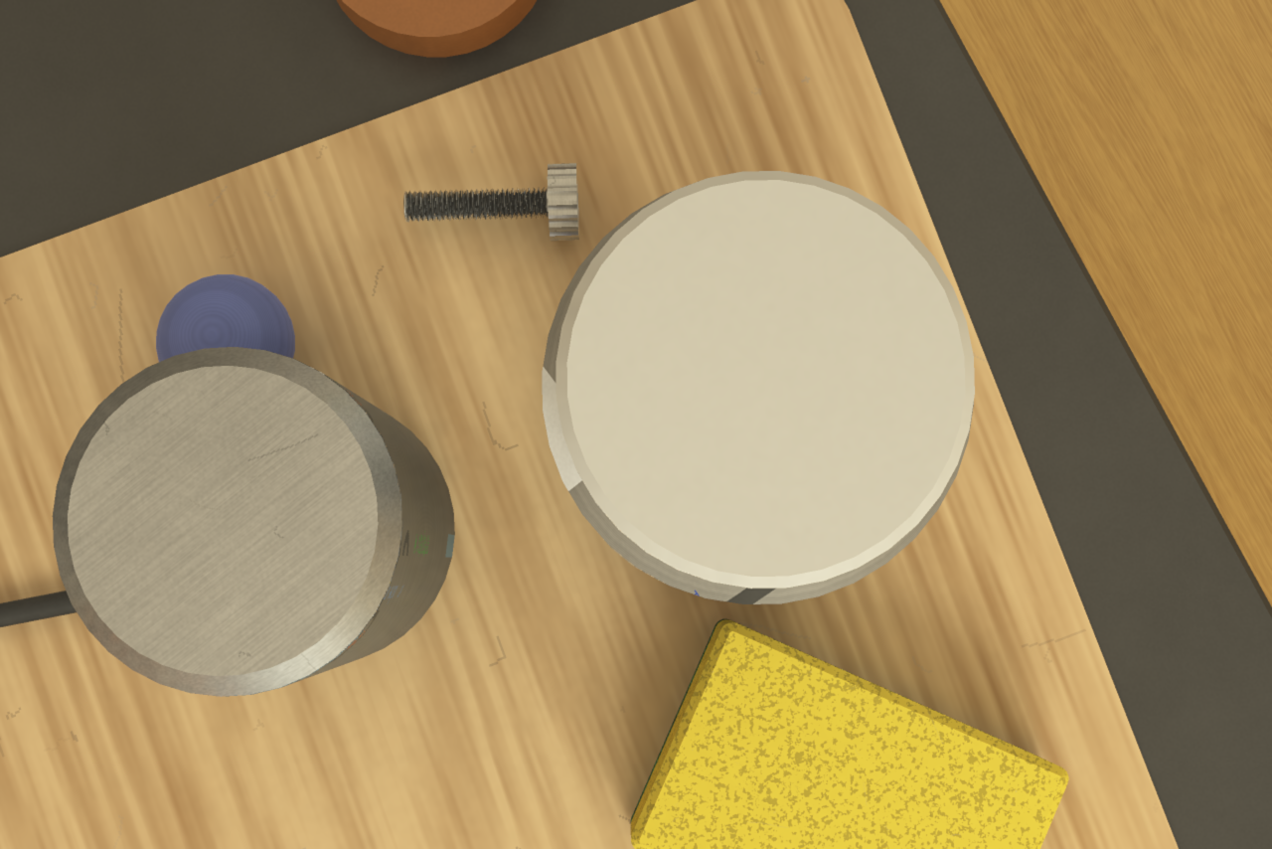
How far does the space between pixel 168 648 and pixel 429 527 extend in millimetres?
74

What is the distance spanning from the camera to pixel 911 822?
44.2cm

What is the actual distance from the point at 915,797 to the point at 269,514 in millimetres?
173

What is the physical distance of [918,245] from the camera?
332 millimetres

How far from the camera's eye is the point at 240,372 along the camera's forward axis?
0.36m

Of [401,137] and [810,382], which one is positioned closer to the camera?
[810,382]

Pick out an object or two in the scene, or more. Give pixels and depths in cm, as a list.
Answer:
- bolt (507,204): 47.2 cm
- sponge (830,764): 44.3 cm

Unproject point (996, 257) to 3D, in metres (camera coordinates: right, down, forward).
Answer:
(0.092, -0.042, 0.486)

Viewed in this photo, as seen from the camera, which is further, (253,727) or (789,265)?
(253,727)

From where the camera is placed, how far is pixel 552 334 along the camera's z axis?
1.143 feet

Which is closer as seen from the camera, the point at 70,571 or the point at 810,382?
the point at 810,382

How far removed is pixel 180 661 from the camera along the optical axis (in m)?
0.35

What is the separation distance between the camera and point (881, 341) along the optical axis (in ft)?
1.08

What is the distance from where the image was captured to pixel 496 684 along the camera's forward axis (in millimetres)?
476

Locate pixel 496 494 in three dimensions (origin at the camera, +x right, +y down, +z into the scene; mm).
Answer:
(-35, 18, 480)

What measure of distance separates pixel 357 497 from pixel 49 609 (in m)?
0.15

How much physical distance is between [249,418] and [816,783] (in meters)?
0.17

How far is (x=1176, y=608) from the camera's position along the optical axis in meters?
0.48
